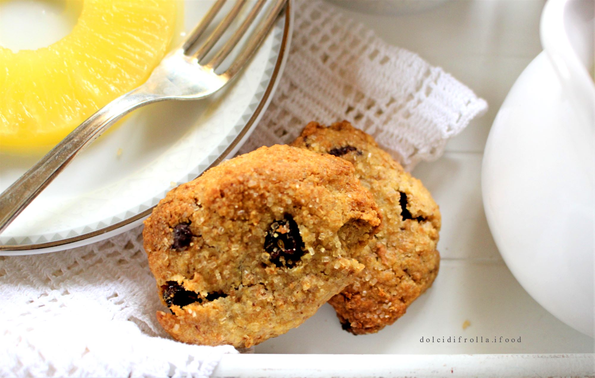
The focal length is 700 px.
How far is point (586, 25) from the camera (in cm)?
18.5
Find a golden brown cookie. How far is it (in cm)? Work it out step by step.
Location: (257, 244)
Endpoints: (157, 313), (360, 184)
Span in pixels = sqrt((360 - 157)**2 + (313 - 184)**2) = 241 px
Real span ~ 6.8 cm
Depth = focal length * real span / span in pixels = 700 * 6.8 / 241 = 19.8 cm
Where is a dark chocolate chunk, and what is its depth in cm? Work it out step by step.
Location: (185, 295)
Endpoints: (163, 293), (226, 295)
Span in pixels = sqrt((226 - 163)**2 + (295 - 293)**2) = 63 px
Real span ~ 1.8 cm
Depth = focal length * real span / span in pixels = 700 * 1.8 / 63 = 20.0 cm
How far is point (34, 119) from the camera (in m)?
0.225
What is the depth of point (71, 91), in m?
0.228
